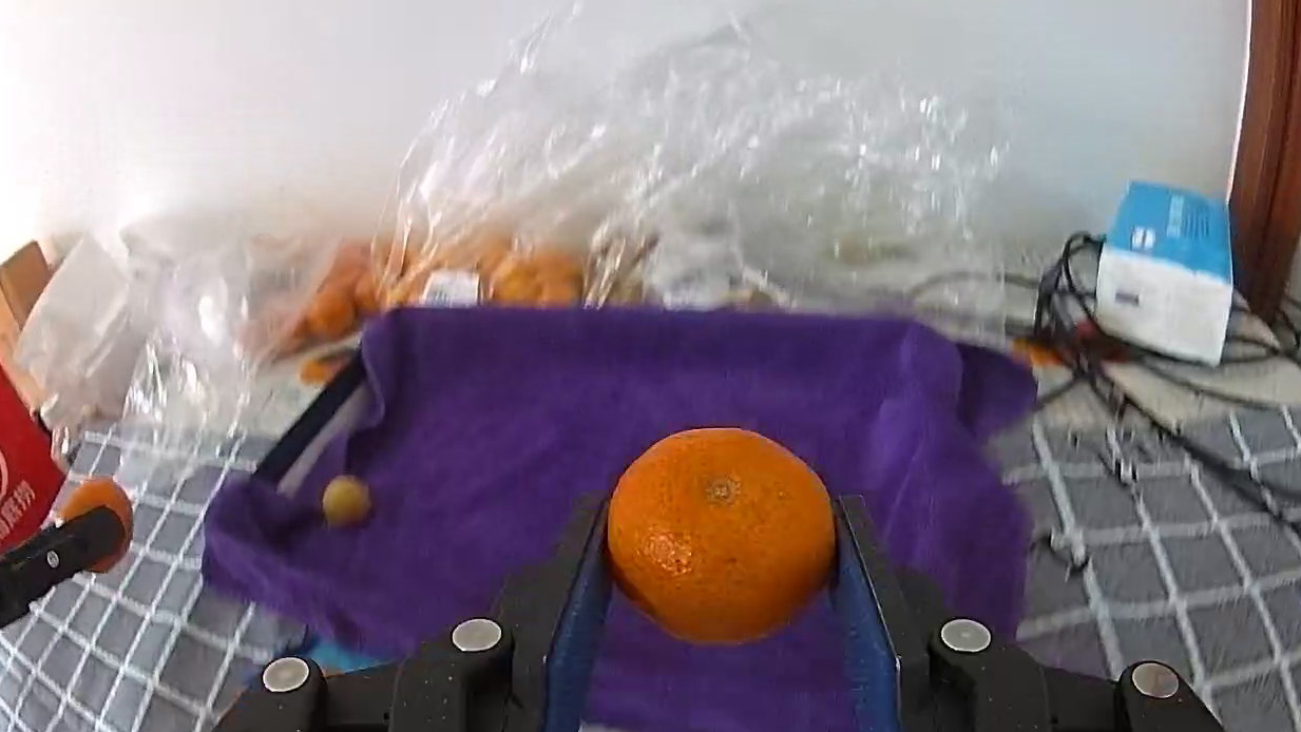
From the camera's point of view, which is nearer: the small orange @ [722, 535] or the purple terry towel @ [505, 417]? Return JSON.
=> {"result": "small orange"}
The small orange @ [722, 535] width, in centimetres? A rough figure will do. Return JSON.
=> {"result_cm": 4}
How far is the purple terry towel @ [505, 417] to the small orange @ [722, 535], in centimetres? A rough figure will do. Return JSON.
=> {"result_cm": 27}
